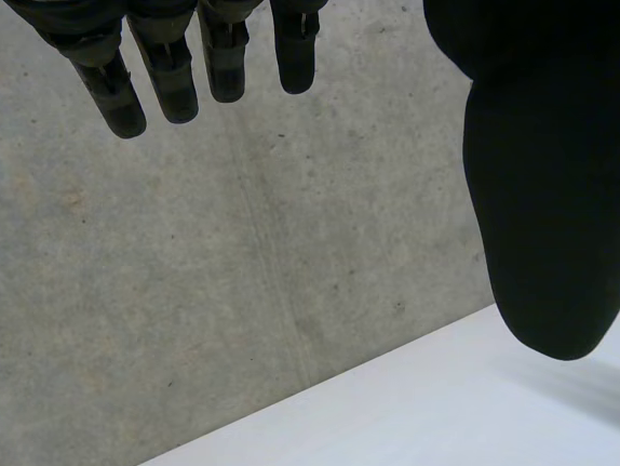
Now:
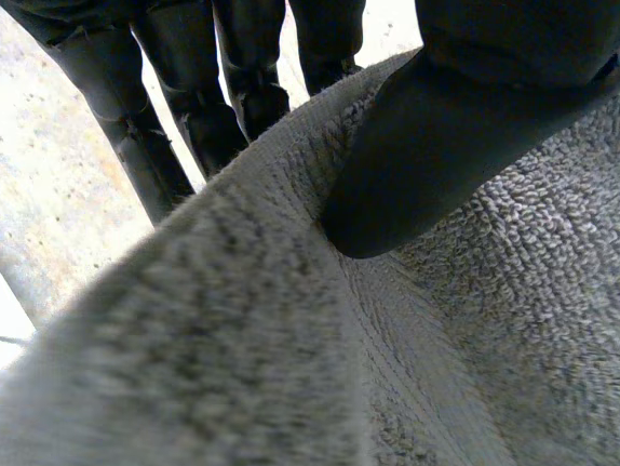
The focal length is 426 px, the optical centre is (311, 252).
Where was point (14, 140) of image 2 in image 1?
out of view
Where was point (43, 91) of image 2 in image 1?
out of view
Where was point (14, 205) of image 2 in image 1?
out of view
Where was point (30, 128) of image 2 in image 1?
out of view
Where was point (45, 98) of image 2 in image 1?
out of view
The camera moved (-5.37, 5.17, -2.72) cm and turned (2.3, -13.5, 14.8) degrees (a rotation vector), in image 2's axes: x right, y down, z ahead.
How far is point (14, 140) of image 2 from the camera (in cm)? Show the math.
Match in image 1: out of view, so can't triangulate
Estimated depth: about 67.4 cm
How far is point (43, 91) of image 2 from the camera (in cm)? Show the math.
Match in image 1: out of view, so can't triangulate
Estimated depth: about 66.0 cm
